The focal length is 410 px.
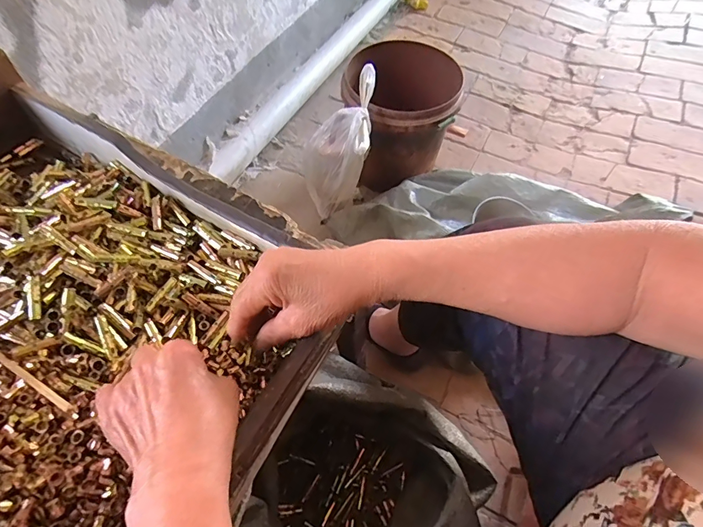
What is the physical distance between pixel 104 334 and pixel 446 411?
1.936ft

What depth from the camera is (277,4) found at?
0.952m

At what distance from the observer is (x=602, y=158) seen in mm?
1109

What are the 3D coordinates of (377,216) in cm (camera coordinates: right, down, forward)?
(5.6, -10.0, 87.3)

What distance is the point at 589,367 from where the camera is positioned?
1.155 ft

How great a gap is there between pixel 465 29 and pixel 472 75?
19.3cm

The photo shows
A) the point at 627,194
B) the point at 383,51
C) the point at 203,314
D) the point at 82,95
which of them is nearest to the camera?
the point at 203,314

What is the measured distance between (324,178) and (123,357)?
58.7cm

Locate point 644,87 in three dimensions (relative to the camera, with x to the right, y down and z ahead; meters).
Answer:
(0.898, -0.539, 1.263)

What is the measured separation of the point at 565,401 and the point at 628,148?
1.032 m

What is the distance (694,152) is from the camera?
43.37 inches

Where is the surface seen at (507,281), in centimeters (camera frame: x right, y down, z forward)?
(11.9, 1.4, 31.4)

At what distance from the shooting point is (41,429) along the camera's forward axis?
311 millimetres

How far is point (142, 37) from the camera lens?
0.692 meters

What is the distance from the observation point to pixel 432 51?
0.895m

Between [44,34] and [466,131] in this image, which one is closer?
[44,34]

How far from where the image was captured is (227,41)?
34.25 inches

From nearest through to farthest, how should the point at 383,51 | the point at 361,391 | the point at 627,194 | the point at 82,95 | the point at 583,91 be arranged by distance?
the point at 361,391, the point at 82,95, the point at 383,51, the point at 627,194, the point at 583,91

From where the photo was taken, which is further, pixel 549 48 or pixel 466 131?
pixel 549 48

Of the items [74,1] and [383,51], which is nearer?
[74,1]

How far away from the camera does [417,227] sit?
81.6cm

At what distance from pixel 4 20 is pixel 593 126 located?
1328mm
